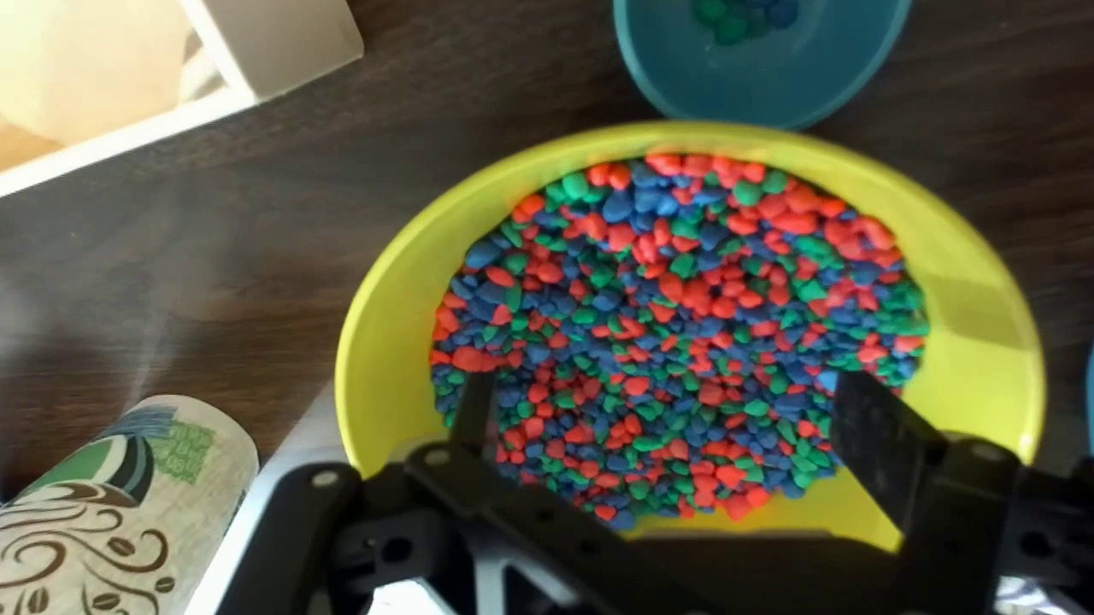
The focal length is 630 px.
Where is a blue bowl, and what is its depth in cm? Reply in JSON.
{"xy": [776, 79], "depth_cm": 15.6}
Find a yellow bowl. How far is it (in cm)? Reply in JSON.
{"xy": [974, 391], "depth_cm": 15.5}
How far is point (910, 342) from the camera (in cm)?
16.6
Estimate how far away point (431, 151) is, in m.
0.197
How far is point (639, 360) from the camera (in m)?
0.192
